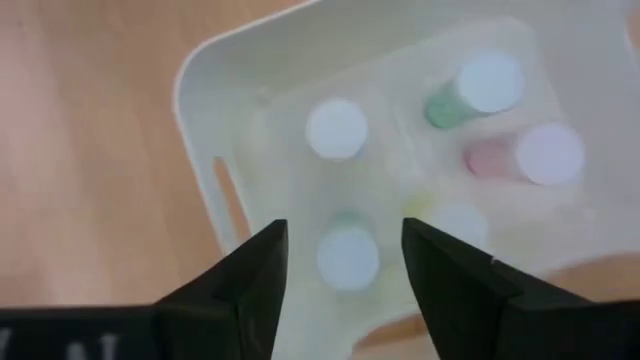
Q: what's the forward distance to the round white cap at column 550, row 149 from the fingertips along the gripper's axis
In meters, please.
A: 0.031 m
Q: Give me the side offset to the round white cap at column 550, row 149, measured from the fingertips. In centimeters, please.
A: Right 8.4 cm
